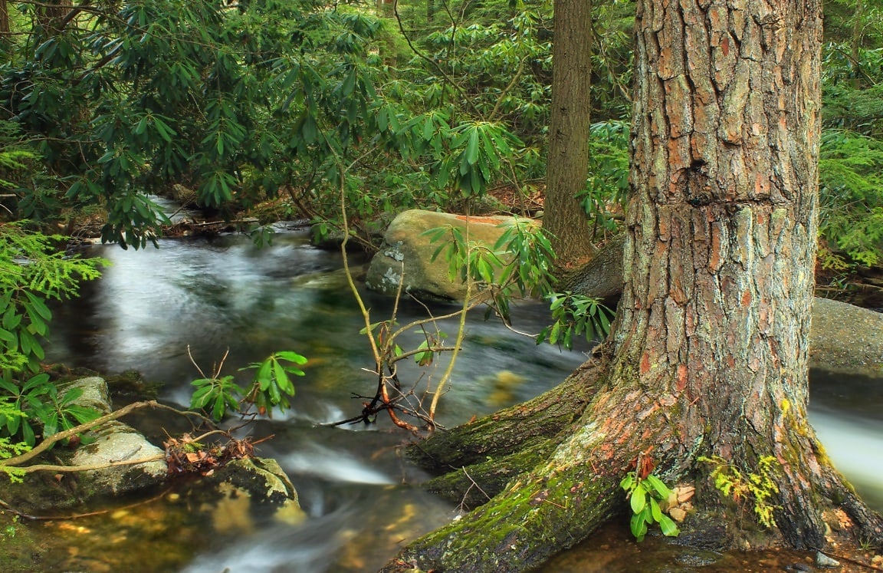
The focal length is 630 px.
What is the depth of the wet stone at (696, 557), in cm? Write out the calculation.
Opposite edges: (675, 558), (722, 558)
Physical size ~ 16.8 cm
Apparent size = 722 - 675 = 47 px
Distance = focal length * physical size / apparent size = 630 * 16.8 / 47 = 225.2 cm
